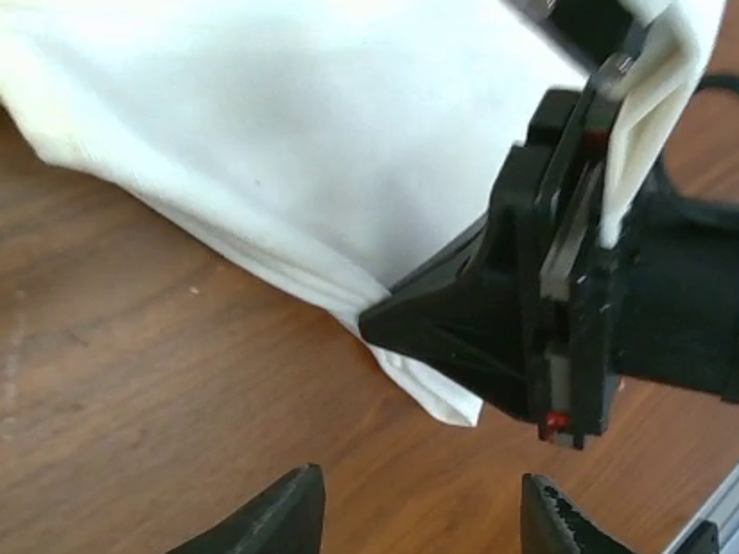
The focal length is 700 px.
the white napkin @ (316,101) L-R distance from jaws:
42 millimeters left
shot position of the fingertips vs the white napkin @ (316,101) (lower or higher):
lower
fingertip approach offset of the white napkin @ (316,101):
158 millimeters
